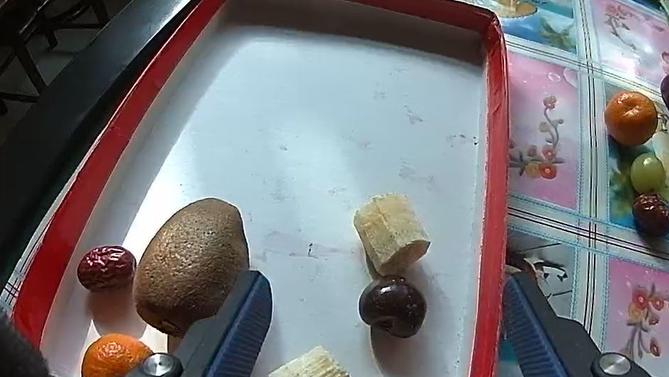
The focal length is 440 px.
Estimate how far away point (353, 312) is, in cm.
18.5
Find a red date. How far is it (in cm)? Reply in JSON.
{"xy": [107, 268], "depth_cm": 16.3}
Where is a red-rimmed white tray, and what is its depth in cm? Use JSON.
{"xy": [491, 139], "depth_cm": 23.4}
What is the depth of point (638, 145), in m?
0.26
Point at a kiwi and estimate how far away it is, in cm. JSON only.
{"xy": [190, 266], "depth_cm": 14.7}
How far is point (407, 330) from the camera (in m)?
0.17
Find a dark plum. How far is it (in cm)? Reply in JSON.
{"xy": [392, 307], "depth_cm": 16.7}
